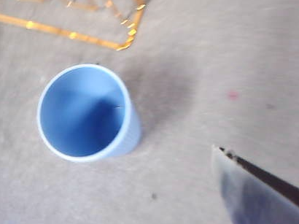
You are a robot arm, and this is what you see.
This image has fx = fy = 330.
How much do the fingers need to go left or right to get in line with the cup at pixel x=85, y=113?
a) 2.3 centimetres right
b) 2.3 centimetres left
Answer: b)
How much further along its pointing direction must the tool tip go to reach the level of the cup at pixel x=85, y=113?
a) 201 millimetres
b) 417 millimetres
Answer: a)
